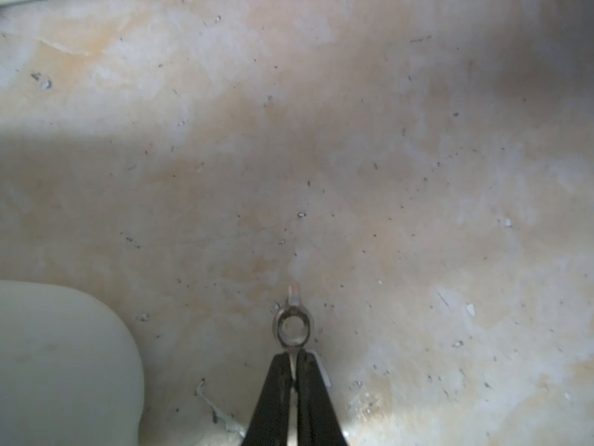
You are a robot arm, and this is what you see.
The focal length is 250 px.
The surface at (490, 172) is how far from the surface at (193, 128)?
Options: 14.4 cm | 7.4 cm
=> 14.4 cm
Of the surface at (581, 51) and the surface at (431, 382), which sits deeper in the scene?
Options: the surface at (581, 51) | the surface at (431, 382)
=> the surface at (581, 51)
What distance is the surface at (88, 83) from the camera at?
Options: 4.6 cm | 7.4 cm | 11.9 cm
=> 11.9 cm
